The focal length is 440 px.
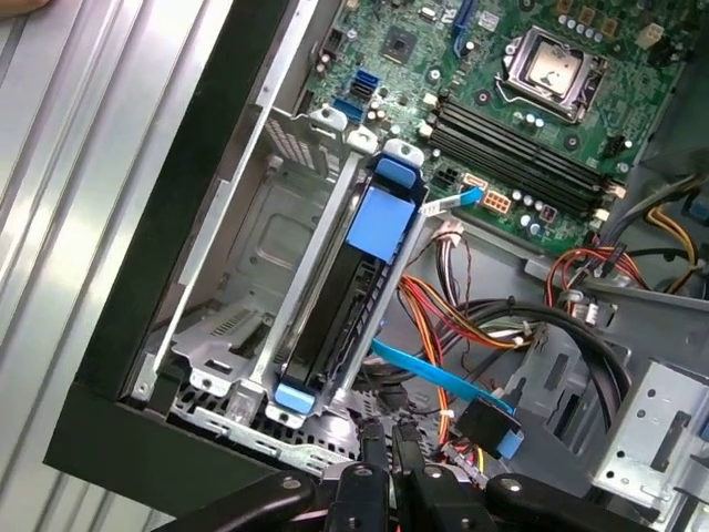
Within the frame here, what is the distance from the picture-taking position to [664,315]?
23.8 centimetres

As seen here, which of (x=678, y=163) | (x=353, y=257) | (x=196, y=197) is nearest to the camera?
(x=196, y=197)

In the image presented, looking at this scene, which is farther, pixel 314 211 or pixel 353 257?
pixel 314 211

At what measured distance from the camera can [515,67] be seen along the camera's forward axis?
31.6 cm

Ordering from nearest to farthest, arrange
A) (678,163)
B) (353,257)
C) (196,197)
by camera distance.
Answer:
1. (196,197)
2. (353,257)
3. (678,163)

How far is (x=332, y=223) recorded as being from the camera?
0.621 feet

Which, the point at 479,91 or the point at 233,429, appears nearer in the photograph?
the point at 233,429

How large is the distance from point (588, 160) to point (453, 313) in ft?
0.555

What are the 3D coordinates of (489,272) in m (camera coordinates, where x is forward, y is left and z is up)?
(0.343, -0.105, -0.001)

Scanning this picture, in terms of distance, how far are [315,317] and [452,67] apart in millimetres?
229

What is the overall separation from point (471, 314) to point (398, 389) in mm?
69

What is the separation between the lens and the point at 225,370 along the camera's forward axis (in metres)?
0.205

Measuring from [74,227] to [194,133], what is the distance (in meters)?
0.231

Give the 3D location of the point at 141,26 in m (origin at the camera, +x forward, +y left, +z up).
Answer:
(0.324, 0.160, 0.184)

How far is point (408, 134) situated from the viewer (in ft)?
1.049

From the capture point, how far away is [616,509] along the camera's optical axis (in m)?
0.207

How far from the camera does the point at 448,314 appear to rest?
27.1 centimetres

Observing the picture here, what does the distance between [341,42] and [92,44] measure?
0.616 feet

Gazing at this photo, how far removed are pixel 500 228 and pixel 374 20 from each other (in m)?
0.177

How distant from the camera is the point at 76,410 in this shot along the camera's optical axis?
0.558 ft

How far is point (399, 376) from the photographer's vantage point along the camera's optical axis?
27.6cm

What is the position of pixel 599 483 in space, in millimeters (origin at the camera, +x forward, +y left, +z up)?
(192, -109, -94)

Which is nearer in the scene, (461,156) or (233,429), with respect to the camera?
(233,429)
